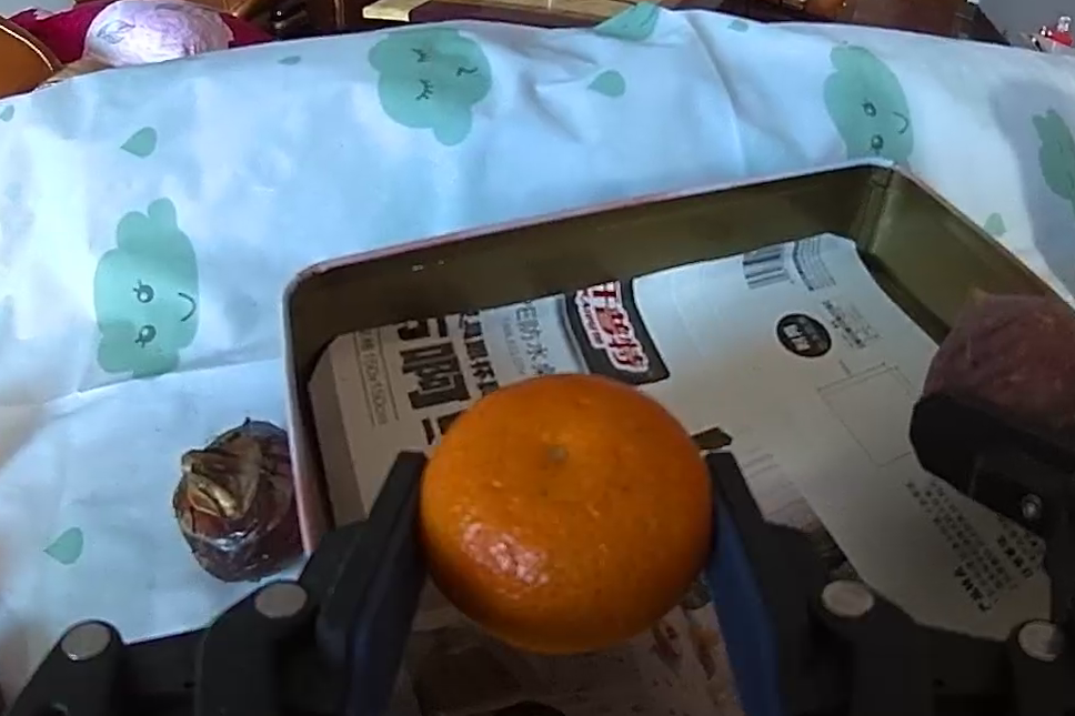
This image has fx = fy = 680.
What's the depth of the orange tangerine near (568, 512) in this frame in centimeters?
~9.0 centimetres
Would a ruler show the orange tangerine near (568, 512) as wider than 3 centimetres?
yes
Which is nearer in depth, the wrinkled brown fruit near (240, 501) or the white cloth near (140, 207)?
the wrinkled brown fruit
